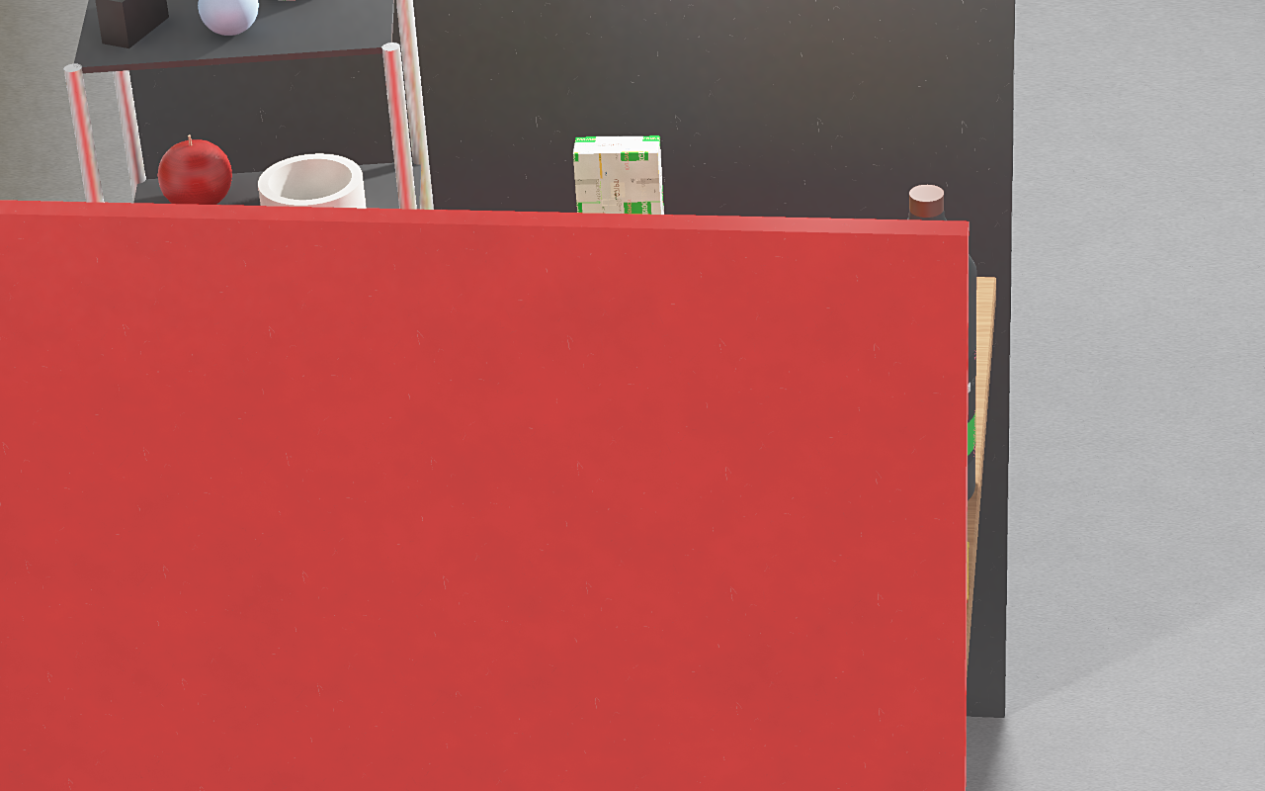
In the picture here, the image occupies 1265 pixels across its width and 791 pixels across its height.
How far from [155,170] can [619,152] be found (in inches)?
24.54

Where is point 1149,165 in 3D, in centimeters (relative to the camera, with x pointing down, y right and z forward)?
(-35.1, 79.0, 485.0)

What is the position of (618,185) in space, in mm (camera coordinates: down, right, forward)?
(-209, -14, 3167)

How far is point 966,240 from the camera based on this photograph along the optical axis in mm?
2212

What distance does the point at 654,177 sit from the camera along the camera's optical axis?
3.159 meters

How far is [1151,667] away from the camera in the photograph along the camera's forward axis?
12.552 feet

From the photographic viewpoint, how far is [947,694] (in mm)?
2434

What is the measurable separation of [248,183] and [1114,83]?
2404 millimetres

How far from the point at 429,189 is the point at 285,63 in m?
0.466

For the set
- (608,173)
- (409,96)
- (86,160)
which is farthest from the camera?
(608,173)

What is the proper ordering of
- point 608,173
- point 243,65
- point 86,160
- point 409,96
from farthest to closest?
point 243,65
point 608,173
point 409,96
point 86,160

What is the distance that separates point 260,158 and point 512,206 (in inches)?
11.07

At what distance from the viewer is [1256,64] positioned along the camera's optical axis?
510.6 centimetres

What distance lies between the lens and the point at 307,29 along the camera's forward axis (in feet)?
8.858

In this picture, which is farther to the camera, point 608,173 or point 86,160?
point 608,173

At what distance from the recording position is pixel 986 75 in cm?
330.0

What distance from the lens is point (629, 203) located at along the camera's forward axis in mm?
3177

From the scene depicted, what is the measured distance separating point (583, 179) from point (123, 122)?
18.76 inches

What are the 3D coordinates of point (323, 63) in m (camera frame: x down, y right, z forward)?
(-0.355, -0.330, 3.399)

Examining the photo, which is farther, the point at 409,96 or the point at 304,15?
the point at 409,96

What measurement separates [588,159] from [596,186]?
31 millimetres

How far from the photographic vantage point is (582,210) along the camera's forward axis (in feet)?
10.451

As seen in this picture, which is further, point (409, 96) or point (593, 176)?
point (593, 176)
